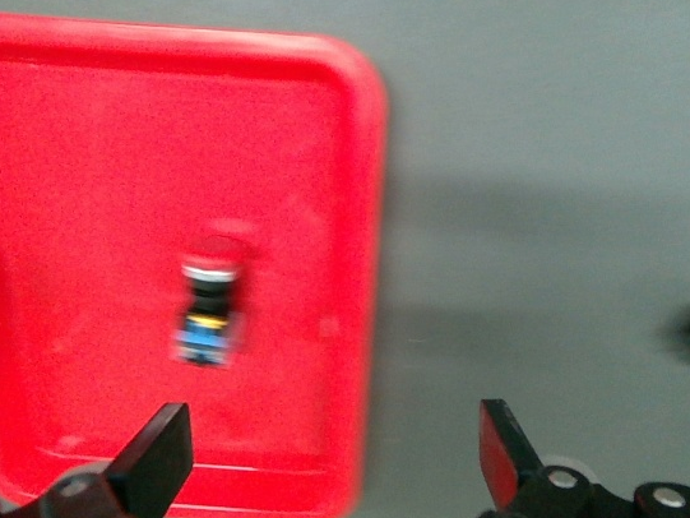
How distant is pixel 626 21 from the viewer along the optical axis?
0.859 ft

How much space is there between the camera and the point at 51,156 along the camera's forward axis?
0.307 meters

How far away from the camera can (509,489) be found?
4.64 inches

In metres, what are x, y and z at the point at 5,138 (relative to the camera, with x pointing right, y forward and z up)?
(-0.205, 0.305, 0.073)

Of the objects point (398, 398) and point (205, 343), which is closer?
point (205, 343)

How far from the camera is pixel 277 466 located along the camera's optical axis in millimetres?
383

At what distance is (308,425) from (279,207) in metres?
0.166

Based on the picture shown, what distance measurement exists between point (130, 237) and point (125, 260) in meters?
0.017

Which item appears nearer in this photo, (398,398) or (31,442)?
(398,398)

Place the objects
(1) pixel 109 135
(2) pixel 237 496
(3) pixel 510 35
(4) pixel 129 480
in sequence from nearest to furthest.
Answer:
(4) pixel 129 480, (3) pixel 510 35, (1) pixel 109 135, (2) pixel 237 496

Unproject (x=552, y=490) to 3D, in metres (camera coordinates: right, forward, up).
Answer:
(0.043, 0.101, -0.048)

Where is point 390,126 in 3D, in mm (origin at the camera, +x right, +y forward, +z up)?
(27, 289, 78)

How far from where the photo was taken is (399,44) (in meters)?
0.273

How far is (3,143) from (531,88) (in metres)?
0.318

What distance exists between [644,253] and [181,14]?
315 millimetres

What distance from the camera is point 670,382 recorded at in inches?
13.41

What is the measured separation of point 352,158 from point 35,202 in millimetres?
205

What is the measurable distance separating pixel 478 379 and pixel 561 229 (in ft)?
0.393

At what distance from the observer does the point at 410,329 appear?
0.336 m

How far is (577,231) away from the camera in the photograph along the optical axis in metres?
0.306

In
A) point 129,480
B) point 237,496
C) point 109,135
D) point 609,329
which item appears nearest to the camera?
point 129,480

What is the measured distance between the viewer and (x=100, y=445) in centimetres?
38.4

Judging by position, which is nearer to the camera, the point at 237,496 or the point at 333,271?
the point at 333,271
